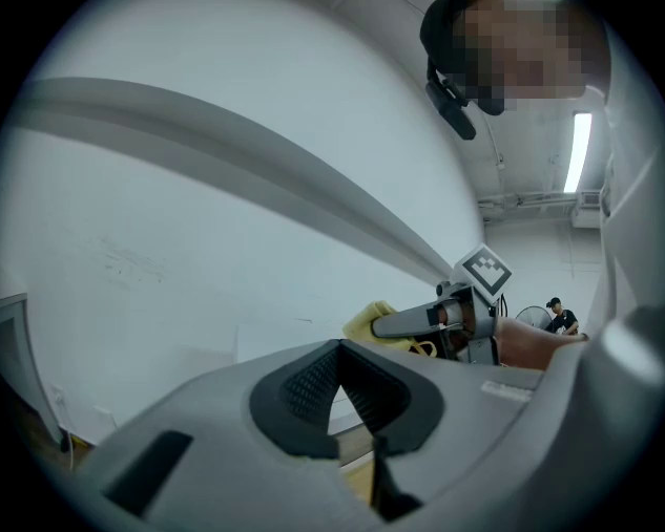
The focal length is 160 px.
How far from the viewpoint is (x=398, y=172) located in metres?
0.634

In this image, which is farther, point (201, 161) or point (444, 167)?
point (444, 167)

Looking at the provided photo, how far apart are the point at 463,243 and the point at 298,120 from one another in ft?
5.446

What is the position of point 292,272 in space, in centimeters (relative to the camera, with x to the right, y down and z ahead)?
(-14.5, 2.3, 56.4)

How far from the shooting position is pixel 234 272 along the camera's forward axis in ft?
1.495

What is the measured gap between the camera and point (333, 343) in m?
0.101

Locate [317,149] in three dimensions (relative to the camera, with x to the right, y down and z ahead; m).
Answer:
(-0.044, -0.348, 0.409)

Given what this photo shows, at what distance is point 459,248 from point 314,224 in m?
1.338

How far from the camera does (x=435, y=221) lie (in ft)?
2.834

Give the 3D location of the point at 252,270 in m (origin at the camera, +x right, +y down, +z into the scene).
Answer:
(-0.261, 0.014, 0.487)

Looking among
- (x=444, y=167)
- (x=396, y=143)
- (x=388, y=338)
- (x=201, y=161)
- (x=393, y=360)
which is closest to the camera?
(x=393, y=360)

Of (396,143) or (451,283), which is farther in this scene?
(396,143)

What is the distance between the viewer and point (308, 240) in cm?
59.2

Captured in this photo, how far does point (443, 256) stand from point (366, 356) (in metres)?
1.154

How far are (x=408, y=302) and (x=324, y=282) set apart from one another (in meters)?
0.690

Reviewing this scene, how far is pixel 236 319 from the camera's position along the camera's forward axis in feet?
1.509

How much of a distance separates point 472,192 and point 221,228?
2646 mm

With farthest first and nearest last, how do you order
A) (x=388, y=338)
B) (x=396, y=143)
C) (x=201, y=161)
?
1. (x=396, y=143)
2. (x=201, y=161)
3. (x=388, y=338)

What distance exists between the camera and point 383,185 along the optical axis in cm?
57.7

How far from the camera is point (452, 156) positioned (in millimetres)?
1165

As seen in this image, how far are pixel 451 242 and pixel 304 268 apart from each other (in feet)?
3.712

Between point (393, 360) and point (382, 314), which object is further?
point (382, 314)

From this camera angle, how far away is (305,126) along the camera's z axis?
0.379m
